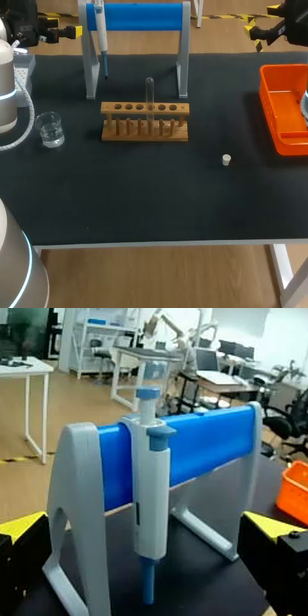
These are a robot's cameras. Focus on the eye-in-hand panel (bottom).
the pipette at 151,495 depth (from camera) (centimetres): 20.1
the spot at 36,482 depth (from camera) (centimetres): 168.7
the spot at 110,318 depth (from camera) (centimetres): 429.3
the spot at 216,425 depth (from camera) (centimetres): 29.0
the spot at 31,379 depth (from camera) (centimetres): 370.6
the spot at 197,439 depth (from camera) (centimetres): 27.0
